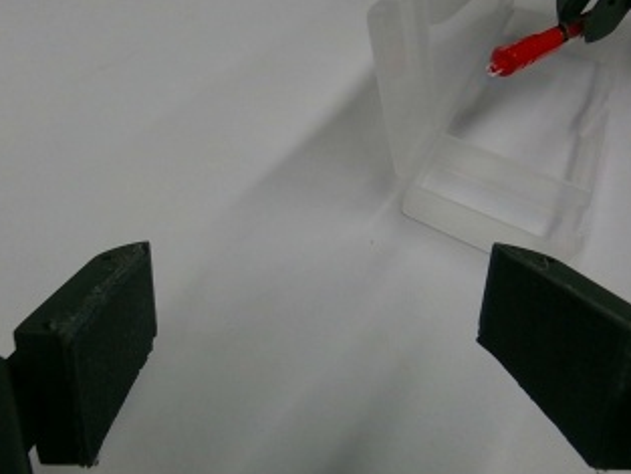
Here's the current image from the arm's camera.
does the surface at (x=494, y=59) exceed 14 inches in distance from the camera no
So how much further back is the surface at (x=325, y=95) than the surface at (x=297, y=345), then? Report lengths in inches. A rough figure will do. 4 inches
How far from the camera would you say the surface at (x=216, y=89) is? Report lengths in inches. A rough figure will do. 10 inches
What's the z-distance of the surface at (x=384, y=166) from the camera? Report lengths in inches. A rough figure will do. 9 inches
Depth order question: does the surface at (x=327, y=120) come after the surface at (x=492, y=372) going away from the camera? yes
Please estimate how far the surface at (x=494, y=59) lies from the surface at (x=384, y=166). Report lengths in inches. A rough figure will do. 3 inches
